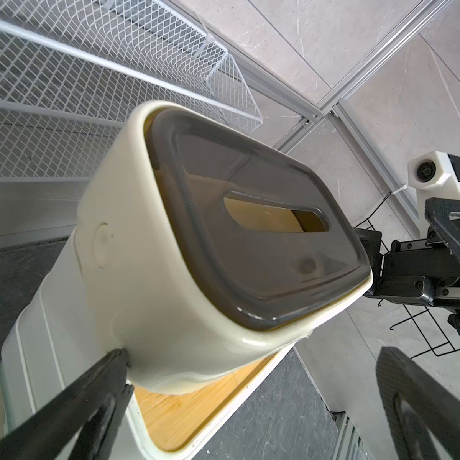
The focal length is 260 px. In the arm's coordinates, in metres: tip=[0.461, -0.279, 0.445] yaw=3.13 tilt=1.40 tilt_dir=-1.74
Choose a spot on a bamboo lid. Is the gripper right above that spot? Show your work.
Bamboo lid: pixel (190, 406)
Where the gripper would land: (179, 405)
Gap right in the image ≈ 0.006 m
Gap up in the image ≈ 0.001 m
Image right, in the arm's axes = (cos(yaw), sin(yaw)) = (cos(3.13), sin(3.13)) = (-1.000, 0.012)
Image up, in the arm's axes = (-sin(yaw), cos(yaw)) = (-0.012, -1.000)
Move = gap right * image right + gap up * image up = 0.006 * (-1.000, 0.012) + 0.001 * (-0.012, -1.000) = (-0.006, -0.001) m
Goal = tip + move = (0.461, -0.279) + (-0.006, -0.001) = (0.455, -0.280) m
Distance to move = sqrt((-0.006)^2 + (-0.001)^2) = 0.006 m
Lined up (within 0.02 m)? 0.006 < 0.02, so yes
